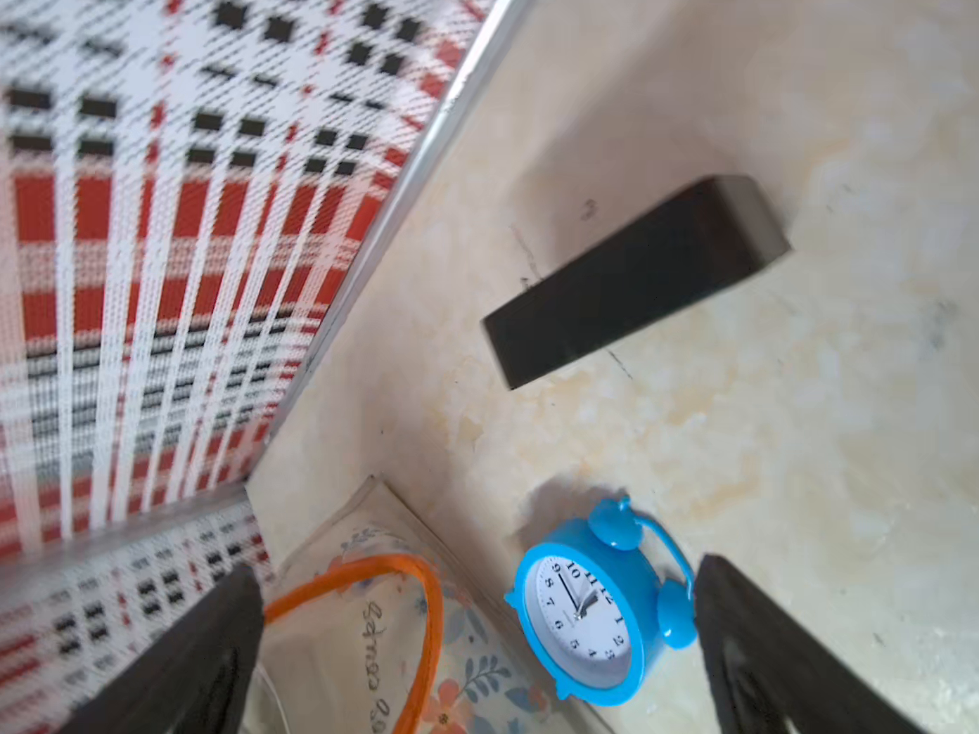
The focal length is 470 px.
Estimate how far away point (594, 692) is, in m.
0.321
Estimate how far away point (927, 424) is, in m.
0.220
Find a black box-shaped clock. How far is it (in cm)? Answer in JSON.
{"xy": [632, 278], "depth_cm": 20.6}
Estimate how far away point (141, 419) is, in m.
0.614
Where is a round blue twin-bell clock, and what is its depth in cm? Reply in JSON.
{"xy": [589, 621], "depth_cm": 33.6}
